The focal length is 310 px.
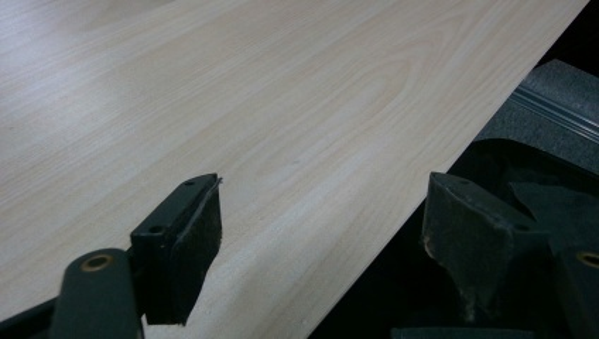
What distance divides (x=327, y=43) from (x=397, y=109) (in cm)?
7.2

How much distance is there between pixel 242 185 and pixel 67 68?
0.478 ft

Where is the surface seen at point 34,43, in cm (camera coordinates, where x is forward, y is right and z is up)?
(20.5, -17.8, 8.5)

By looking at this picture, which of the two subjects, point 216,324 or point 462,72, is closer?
point 216,324

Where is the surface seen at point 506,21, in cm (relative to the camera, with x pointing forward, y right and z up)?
(22.8, 15.5, 11.1)

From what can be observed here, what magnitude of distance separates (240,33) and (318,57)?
0.195ft

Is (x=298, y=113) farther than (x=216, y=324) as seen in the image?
Yes

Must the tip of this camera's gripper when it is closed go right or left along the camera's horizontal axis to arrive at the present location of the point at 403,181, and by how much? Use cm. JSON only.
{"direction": "right", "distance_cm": 4.2}

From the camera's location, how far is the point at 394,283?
12.8cm

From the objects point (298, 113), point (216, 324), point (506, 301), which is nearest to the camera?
point (506, 301)

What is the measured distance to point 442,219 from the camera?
0.089m

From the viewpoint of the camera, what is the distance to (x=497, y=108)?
0.181 m

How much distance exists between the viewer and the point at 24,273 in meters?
0.125

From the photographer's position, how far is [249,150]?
6.34 inches

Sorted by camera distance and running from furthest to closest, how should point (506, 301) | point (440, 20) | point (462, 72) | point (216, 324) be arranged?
point (440, 20) → point (462, 72) → point (216, 324) → point (506, 301)

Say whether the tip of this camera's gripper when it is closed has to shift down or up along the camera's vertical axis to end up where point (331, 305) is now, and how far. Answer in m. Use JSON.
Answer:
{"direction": "down", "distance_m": 0.047}

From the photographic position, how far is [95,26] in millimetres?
216

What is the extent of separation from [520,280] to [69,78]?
0.239 meters

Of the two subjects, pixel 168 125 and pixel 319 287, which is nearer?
pixel 319 287

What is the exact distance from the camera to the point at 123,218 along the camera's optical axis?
5.49 inches

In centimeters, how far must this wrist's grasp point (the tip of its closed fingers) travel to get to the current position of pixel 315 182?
3.8

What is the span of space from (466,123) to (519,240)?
0.418 feet

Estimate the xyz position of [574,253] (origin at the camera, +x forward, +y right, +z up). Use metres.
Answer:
(0.062, 0.056, -0.017)

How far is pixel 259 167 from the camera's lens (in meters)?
0.156

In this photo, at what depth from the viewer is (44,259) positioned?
0.422 feet

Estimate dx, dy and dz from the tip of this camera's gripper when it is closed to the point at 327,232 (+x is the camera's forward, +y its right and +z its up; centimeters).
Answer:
(2.4, 0.3, -2.1)

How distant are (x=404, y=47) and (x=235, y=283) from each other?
184mm
